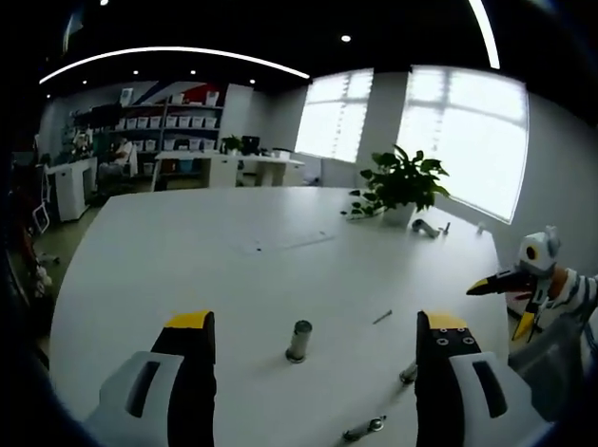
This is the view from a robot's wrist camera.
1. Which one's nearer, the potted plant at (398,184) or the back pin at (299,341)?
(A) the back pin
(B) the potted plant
(A) the back pin
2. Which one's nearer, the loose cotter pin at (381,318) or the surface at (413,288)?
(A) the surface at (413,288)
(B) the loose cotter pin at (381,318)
(B) the loose cotter pin at (381,318)
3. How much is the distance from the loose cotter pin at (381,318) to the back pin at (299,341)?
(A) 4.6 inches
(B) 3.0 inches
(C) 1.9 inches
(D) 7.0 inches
(D) 7.0 inches
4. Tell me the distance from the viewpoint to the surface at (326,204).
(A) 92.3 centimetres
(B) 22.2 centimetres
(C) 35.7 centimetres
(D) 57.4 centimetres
(A) 92.3 centimetres
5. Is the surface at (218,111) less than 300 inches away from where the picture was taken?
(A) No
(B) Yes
(B) Yes
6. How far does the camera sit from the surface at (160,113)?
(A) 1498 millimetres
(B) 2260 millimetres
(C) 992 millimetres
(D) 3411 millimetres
(D) 3411 millimetres
